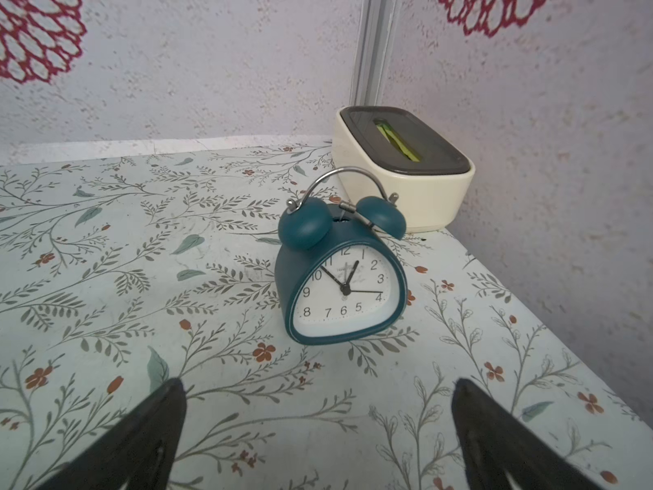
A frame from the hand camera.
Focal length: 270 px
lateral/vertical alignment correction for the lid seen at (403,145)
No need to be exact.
Right by 0.10 meters, up by 0.04 meters.
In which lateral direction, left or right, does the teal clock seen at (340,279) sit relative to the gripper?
Right.
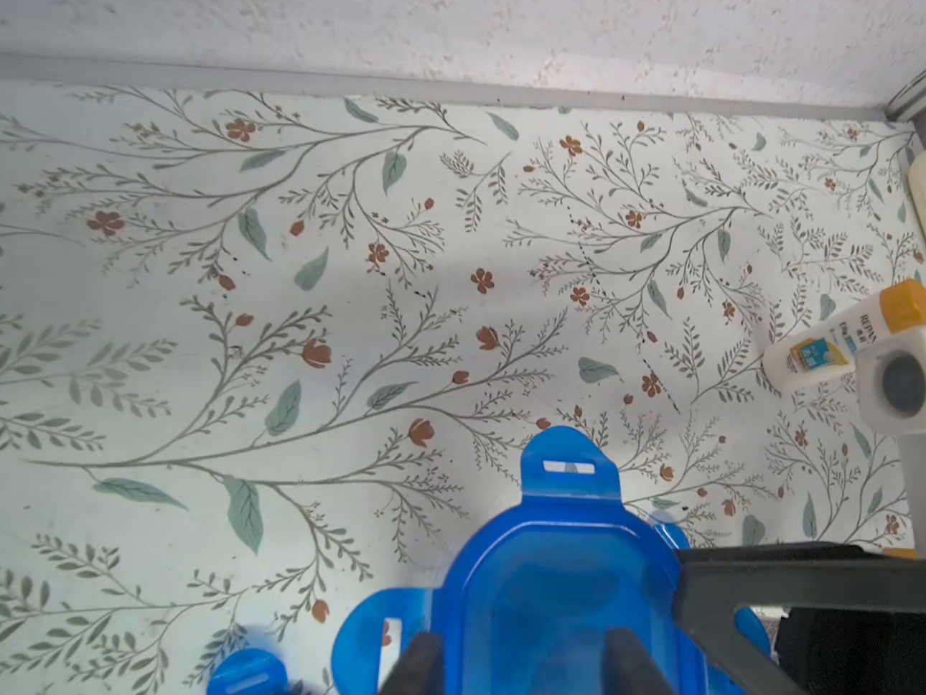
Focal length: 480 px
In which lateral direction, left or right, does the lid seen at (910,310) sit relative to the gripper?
Right.
